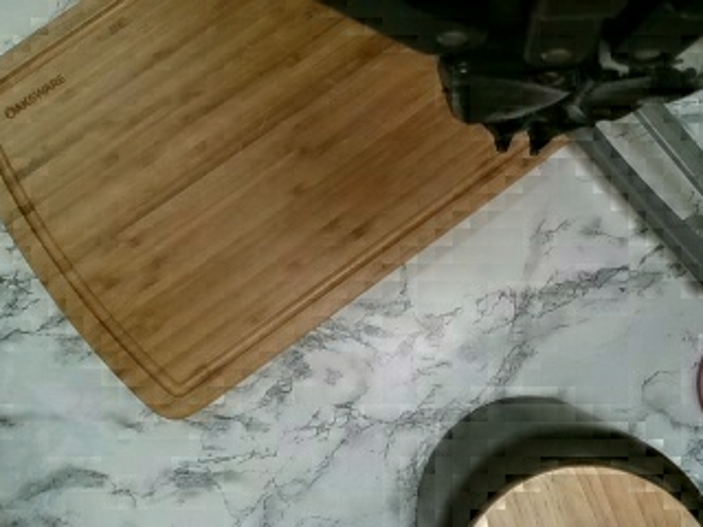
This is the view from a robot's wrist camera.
* **depth to the spot at (653, 264) (inches):** 19.6
* **depth of the spot at (451, 365) (inches):** 19.7
* **the spot at (701, 231) distance to camera (inches):** 19.5
